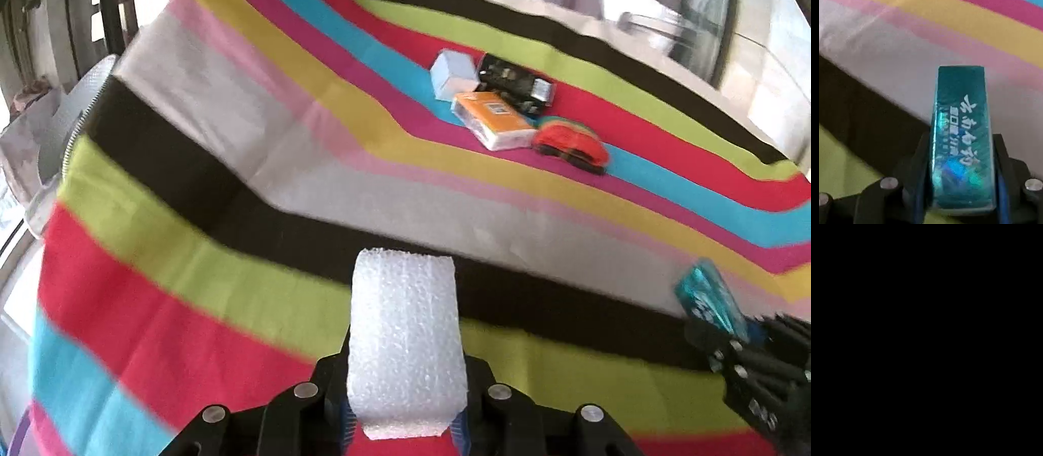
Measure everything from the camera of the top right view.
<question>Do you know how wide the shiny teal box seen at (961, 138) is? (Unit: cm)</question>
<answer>Roughly 2.7 centimeters.</answer>
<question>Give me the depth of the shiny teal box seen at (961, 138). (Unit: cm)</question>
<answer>Roughly 10.0 centimeters.</answer>
